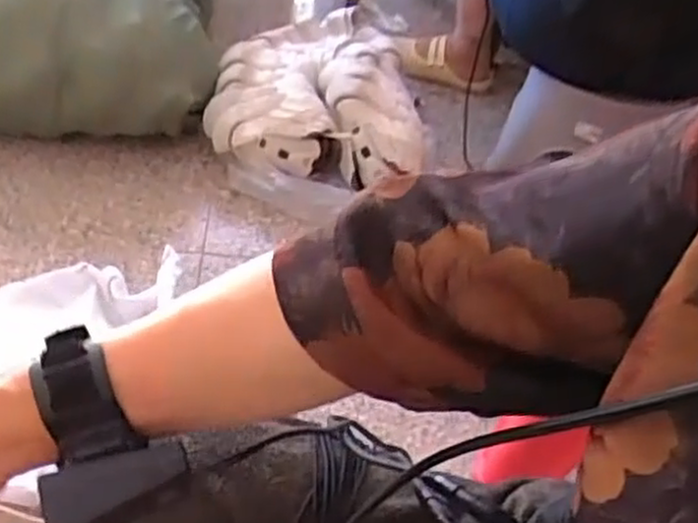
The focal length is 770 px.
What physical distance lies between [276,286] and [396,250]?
57mm

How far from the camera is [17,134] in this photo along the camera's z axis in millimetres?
1326

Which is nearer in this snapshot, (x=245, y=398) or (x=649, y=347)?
(x=649, y=347)

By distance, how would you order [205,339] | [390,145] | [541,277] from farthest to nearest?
[390,145] → [205,339] → [541,277]

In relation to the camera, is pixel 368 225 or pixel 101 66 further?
pixel 101 66

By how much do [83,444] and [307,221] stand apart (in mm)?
955

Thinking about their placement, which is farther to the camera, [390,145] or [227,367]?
[390,145]

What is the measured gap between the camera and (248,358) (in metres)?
0.356

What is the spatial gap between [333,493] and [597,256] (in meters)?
0.253

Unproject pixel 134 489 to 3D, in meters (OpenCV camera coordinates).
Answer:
(-0.099, 0.105, 0.339)

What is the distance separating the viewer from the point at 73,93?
1.231m

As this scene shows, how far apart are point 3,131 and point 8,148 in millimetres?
35

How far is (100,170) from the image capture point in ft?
4.331

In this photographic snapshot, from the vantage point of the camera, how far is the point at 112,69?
120.2 cm

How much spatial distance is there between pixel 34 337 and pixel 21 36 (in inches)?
18.75

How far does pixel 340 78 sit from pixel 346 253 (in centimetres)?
103.0

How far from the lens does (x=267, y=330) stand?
1.160 feet

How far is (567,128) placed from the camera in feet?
4.545

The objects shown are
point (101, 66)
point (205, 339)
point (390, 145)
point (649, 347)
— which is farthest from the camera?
point (390, 145)

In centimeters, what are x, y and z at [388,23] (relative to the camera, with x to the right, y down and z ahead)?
(8.3, -55.1, 186.7)

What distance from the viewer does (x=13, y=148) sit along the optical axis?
1.337 metres

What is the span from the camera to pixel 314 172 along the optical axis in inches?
53.71

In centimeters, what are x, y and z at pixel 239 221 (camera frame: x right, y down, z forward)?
(-18.5, -6.6, 128.4)
